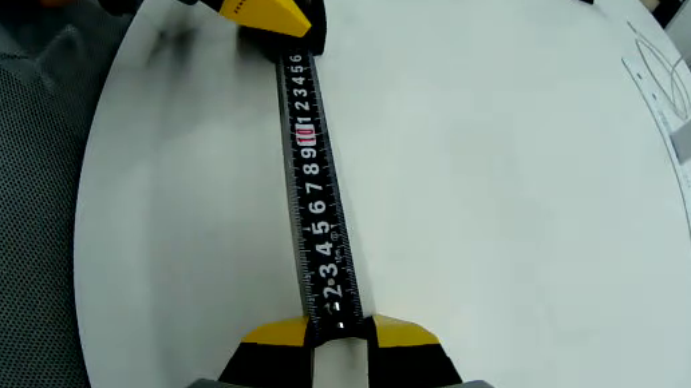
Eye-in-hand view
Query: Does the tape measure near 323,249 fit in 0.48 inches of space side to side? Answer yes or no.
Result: no
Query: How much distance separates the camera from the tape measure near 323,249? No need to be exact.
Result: 5 inches from the camera.
